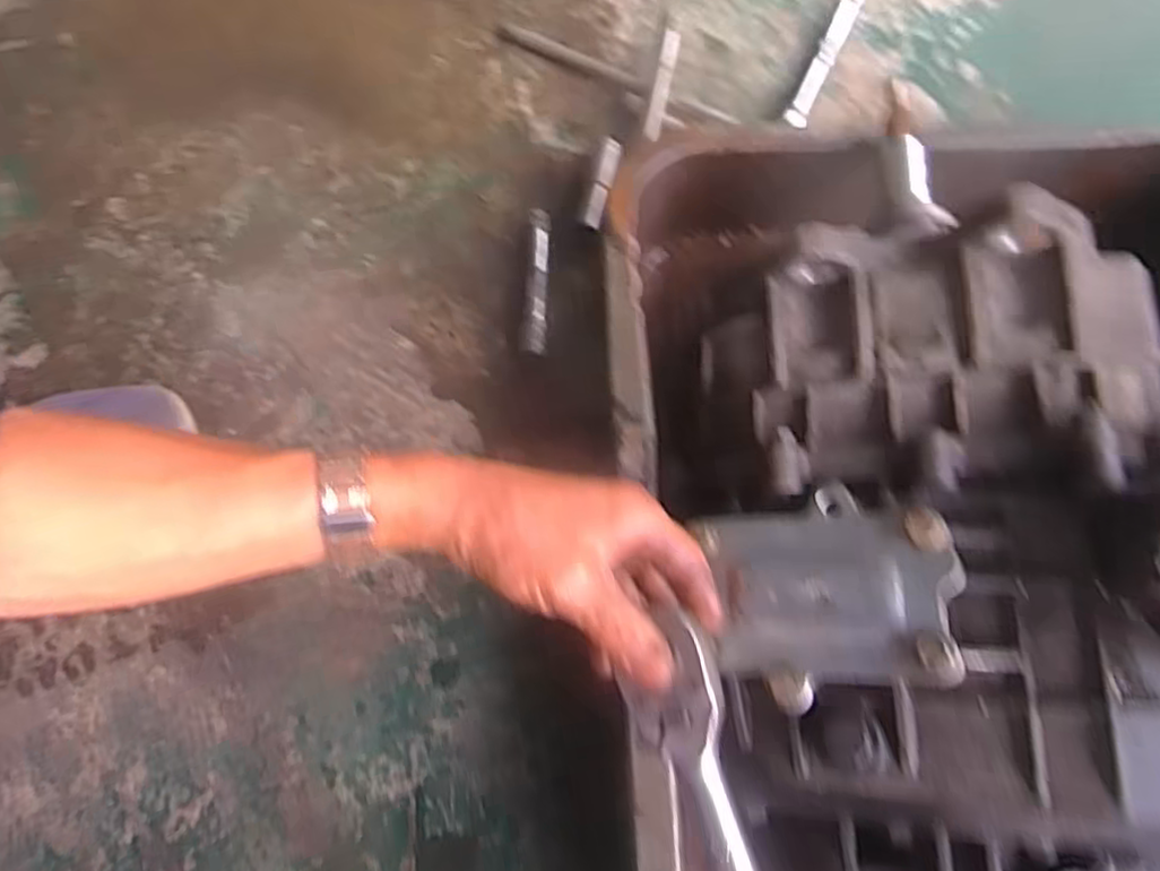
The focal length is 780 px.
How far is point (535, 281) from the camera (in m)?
0.588
